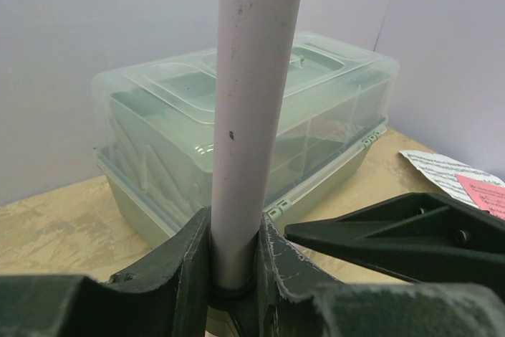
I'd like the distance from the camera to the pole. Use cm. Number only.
7.1
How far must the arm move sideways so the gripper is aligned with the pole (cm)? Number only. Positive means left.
-0.9
